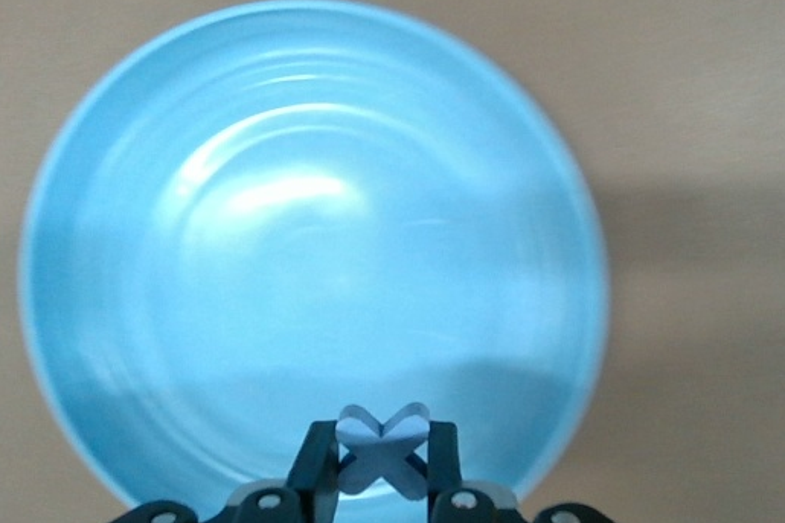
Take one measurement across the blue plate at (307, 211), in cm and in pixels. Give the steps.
Physical size ≈ 19.6 cm
Edges: (22, 274), (599, 232)
Size in pixels = √((599 − 22)² + (274 − 232)²) = 579 px
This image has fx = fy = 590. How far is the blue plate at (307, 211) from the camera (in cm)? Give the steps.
Distance from the camera = focal length × physical size / size in pixels = 590 × 19.6 / 579 = 20.0 cm
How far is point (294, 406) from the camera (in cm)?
22.6
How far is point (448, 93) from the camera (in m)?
0.201
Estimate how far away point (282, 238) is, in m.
0.219
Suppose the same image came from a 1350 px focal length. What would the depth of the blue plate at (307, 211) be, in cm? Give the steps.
Distance from the camera = focal length × physical size / size in pixels = 1350 × 19.6 / 579 = 45.7 cm
